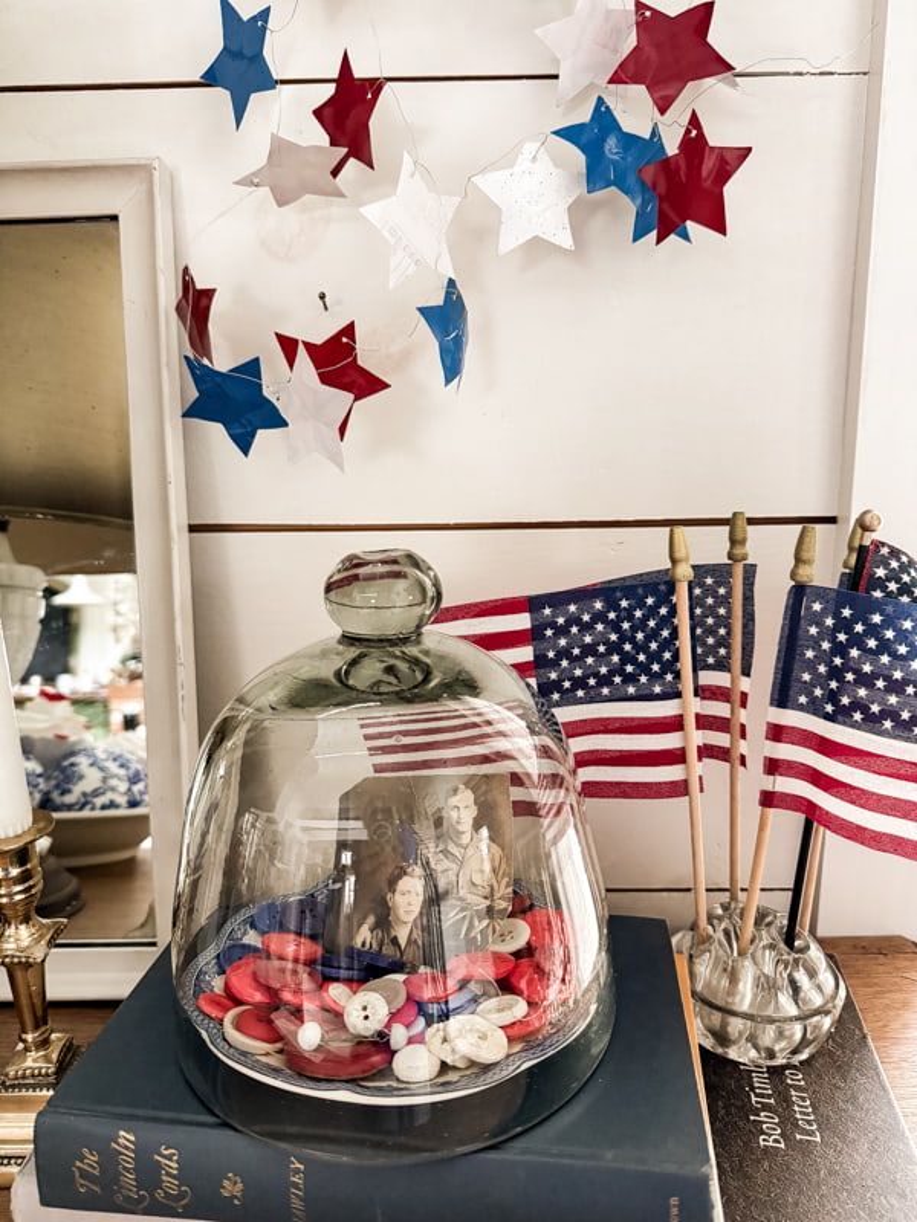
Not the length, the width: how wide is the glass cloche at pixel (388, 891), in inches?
6.3 in
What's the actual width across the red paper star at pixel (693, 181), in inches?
1.9 in
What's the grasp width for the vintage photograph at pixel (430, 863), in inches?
2.4 in
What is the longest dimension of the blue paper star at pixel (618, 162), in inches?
2.7 in
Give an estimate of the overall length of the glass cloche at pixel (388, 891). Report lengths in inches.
9.1 in
